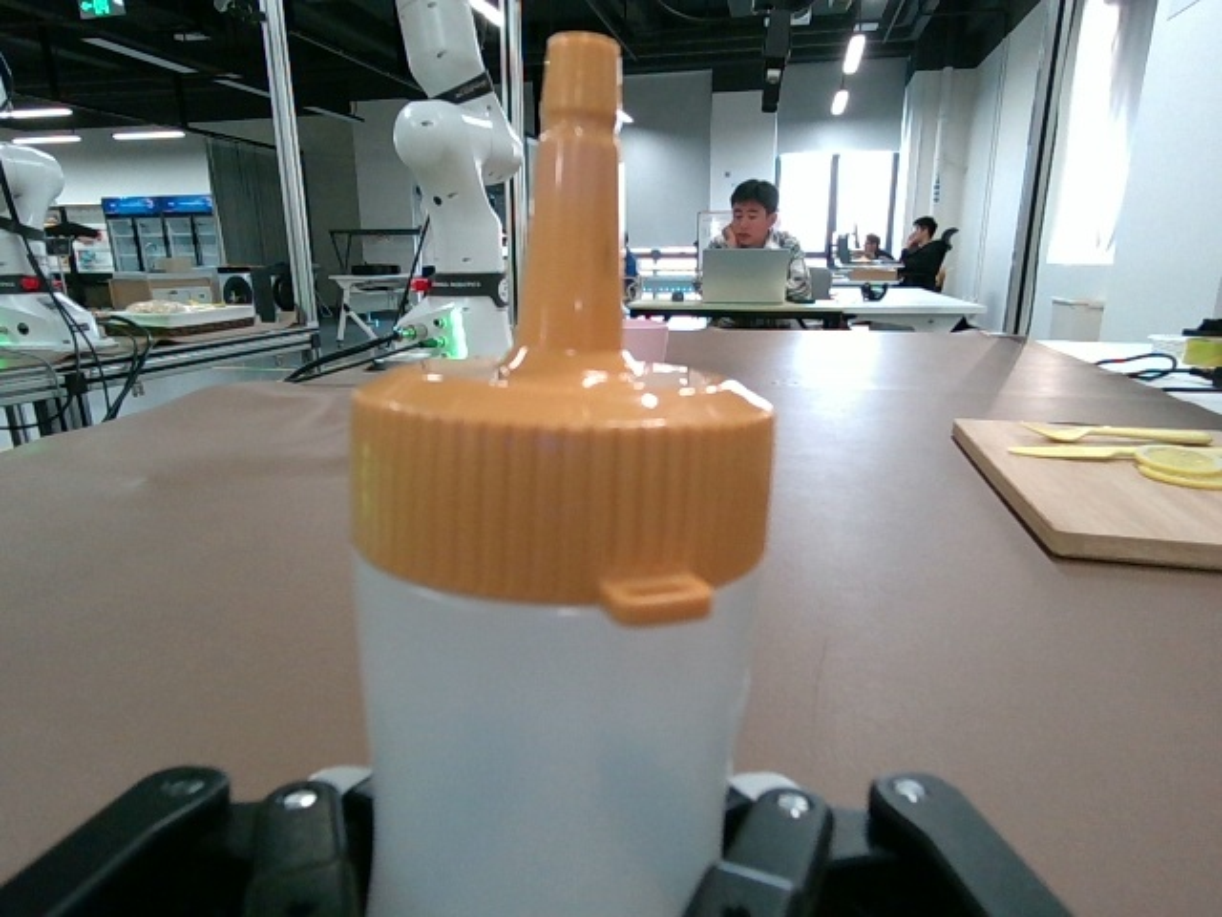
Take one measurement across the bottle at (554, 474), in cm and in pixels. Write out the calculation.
Physical span ≈ 4.4 cm
Edges: (352, 474), (770, 474)
Apparent span = 770 − 352 = 418 px
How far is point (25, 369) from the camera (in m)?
1.298
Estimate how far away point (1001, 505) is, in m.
0.533
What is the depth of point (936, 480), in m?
0.591
